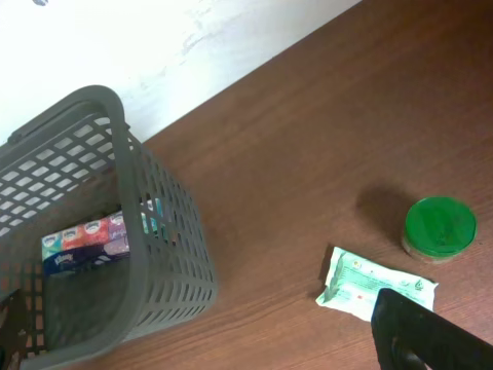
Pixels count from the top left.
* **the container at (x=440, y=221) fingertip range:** 37.8 cm.
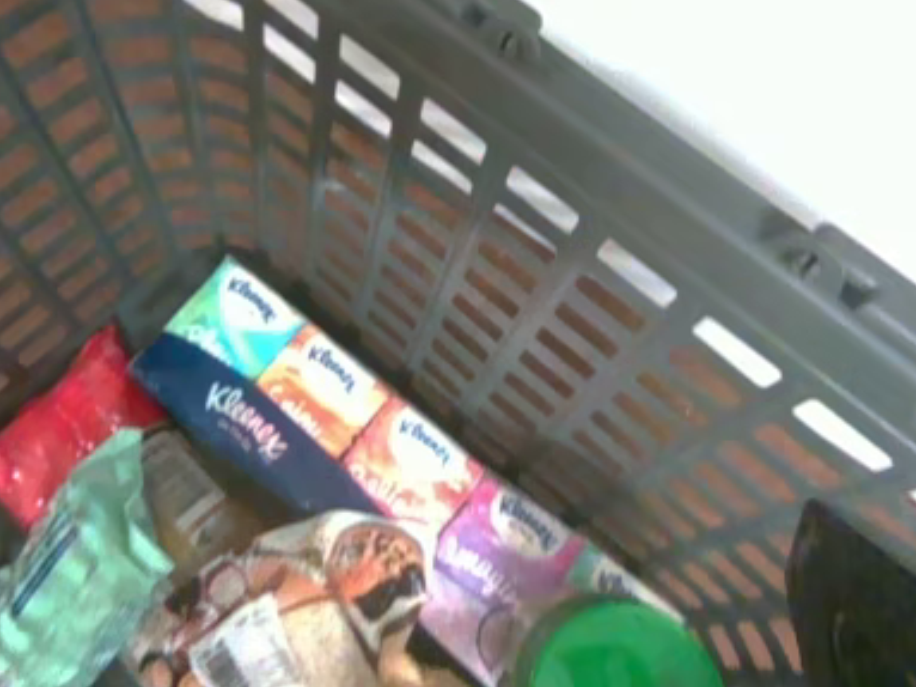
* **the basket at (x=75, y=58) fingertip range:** 26.2 cm.
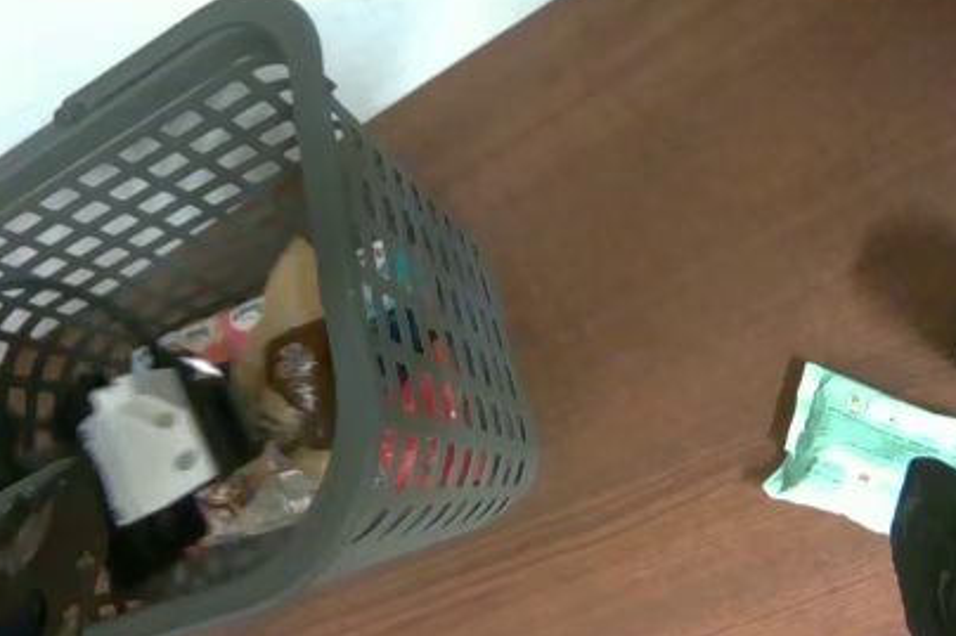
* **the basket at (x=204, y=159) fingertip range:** 44.8 cm.
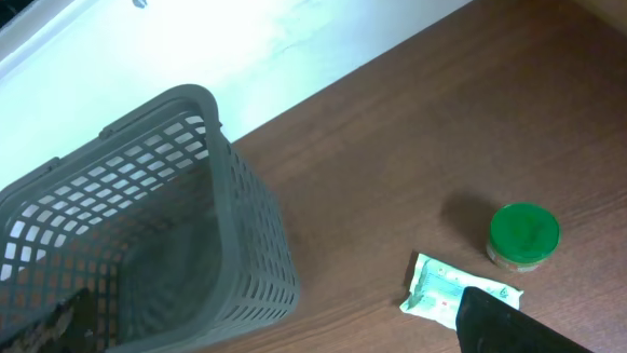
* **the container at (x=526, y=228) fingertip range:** 40.6 cm.
